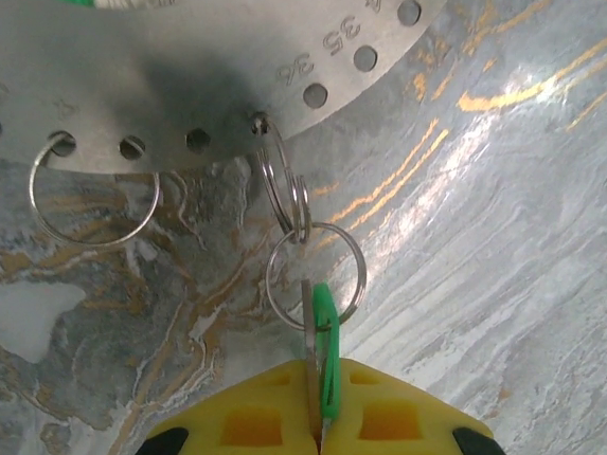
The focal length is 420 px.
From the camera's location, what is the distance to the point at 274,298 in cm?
9.9

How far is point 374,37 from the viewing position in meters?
0.084

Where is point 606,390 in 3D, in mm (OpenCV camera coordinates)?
(97, 53, 129)

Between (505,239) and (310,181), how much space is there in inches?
2.10

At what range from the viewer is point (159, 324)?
0.313 ft

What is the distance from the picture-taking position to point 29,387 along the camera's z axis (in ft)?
0.311

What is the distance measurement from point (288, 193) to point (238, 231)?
14mm

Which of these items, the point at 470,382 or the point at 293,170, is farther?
the point at 470,382

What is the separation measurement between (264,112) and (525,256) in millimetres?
77

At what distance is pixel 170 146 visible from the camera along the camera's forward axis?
8.4 cm

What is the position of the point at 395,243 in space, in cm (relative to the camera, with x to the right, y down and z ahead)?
(2.2, 0.4, 9.9)

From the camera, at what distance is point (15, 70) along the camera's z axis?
7.5 centimetres

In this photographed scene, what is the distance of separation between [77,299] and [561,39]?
12.1 cm

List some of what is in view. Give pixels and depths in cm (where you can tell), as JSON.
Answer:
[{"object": "keyring", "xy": [157, 193]}, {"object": "small split ring", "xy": [316, 277]}, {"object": "tabletop", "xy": [519, 240], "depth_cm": 10.5}]

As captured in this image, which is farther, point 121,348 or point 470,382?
point 470,382

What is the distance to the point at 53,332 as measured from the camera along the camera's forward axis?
0.092m

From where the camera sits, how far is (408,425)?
0.223 feet
